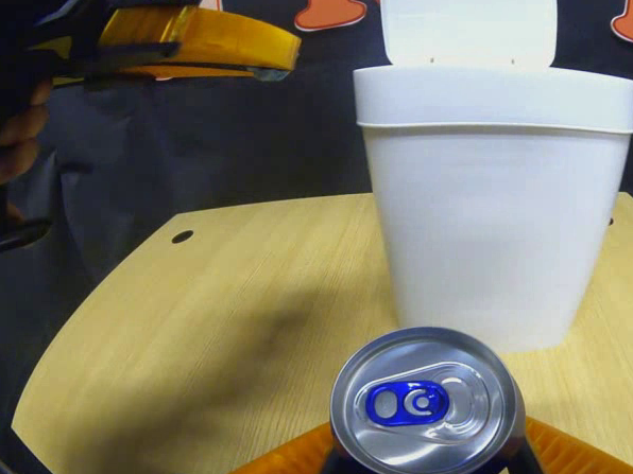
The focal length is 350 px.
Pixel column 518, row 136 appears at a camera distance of 7.0 inches.
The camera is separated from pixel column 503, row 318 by 10.5 inches.
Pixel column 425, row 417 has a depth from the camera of 3.6 inches.
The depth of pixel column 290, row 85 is 22.4 inches.
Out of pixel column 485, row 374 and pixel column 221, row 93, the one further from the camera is pixel column 221, row 93.
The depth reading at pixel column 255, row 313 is 17.4 inches.
